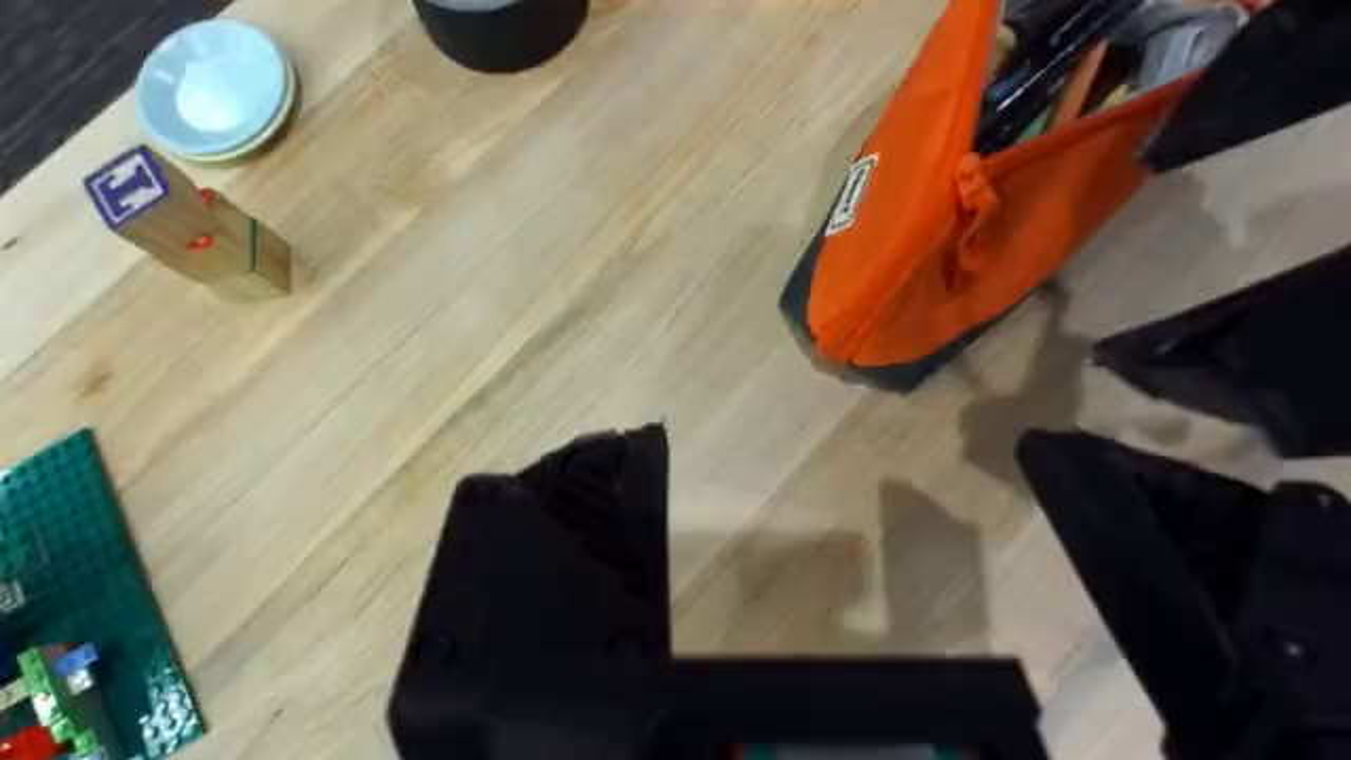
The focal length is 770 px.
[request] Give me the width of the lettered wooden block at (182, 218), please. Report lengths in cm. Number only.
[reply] 4
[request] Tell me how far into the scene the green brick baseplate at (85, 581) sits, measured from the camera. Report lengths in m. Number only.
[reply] 0.36
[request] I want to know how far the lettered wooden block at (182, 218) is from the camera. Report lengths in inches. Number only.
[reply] 13
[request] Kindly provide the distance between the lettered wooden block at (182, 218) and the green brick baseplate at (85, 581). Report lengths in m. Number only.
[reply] 0.18
